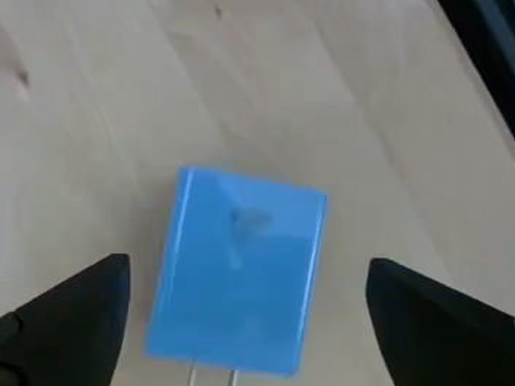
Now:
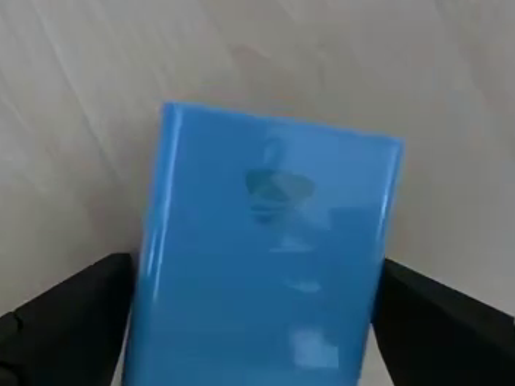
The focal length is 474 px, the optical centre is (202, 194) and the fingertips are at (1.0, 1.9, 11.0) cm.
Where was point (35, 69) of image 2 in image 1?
[94, 141]
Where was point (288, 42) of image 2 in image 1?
[258, 127]
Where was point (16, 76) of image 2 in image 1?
[81, 145]
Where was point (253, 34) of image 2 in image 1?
[235, 121]
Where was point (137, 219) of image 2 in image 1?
[157, 242]
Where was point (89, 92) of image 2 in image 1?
[130, 158]
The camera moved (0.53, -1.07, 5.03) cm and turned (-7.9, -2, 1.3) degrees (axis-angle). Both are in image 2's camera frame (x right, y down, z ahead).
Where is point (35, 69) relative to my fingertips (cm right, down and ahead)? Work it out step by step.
Same point in image 1: (94, 141)
Lens distortion: small
Corrected for the turn = (94, 141) rotated by (7.9, 2, -1.3) degrees = (107, 76)
Disparity in x = 107 − 35 = 72 px
Pixels from centre = 107 − 202 = -95 px
Depth = (focal length × move right − pixels from centre × move ahead) / disparity = (474 × 0.53 − (-95) × 5.03) / 72 = (251.22 − (-477.85)) / 72 = 729.07 / 72 = 10.1 cm
Right of the camera = (x − centre x) × depth / focal length = (35 − 202) × 10.1 / 474 = -3.6 cm
Down from the camera = (y − centre y) × depth / focal length = (69 − 194) × 10.1 / 474 = -2.7 cm
Offset = (right, down, depth) − fingertips = (-3.6, -2.7, 10.1) − (1.0, 1.9, 11.0) = (-4.6, -4.6, -0.9) cm
Would the fingertips close on that exact spot? no
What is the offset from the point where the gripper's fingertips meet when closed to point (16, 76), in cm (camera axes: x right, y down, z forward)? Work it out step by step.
Same point in image 1: (81, 145)
Lens distortion: small
Corrected for the turn = (81, 145) rotated by (7.9, 2, -1.3) degrees = (94, 81)
Disparity in x = 94 − 16 = 78 px
Pixels from centre = 94 − 202 = -108 px
Depth = (focal length × move right − pixels from centre × move ahead) / disparity = (474 × 0.53 − (-108) × 5.03) / 78 = (251.22 − (-543.24)) / 78 = 794.46 / 78 = 10.2 cm
Right of the camera = (x − centre x) × depth / focal length = (16 − 202) × 10.2 / 474 = -4.0 cm
Down from the camera = (y − centre y) × depth / focal length = (76 − 194) × 10.2 / 474 = -2.5 cm
Offset = (right, down, depth) − fingertips = (-4.0, -2.5, 10.2) − (1.0, 1.9, 11.0) = (-5.0, -4.4, -0.8) cm
Would the fingertips close on that exact spot? no
